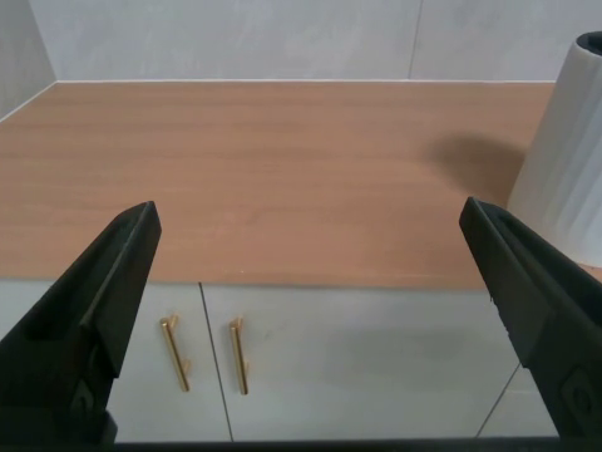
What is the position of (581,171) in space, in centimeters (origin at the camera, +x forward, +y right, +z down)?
(40.2, 26.7, -5.2)

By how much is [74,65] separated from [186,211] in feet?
2.027

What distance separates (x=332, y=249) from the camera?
45.0 cm

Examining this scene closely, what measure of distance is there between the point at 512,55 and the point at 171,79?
73.6 centimetres

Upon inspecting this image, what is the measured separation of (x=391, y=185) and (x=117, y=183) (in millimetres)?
374

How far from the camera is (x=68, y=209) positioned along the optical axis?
0.505 meters

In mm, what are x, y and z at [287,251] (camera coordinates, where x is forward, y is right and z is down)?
(447, -15, 28)

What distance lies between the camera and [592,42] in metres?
0.414

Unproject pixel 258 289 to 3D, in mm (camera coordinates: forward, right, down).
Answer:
(446, -47, 69)

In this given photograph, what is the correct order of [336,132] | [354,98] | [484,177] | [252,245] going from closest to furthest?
[252,245] → [484,177] → [336,132] → [354,98]

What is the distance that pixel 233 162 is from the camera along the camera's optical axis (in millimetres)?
605

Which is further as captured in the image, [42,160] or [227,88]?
[227,88]

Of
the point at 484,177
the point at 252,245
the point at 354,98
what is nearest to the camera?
the point at 252,245

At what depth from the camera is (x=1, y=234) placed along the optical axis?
18.29 inches

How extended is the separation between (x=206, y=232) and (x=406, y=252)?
8.88 inches

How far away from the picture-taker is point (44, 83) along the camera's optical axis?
84.0 cm

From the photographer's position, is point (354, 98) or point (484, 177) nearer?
point (484, 177)

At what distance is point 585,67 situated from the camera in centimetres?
37.2

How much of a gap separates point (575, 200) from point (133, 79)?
86.5 centimetres

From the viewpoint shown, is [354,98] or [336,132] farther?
[354,98]

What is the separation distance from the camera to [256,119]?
2.407ft

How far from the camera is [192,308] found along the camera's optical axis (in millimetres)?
471

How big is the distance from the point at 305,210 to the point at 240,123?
29.1cm
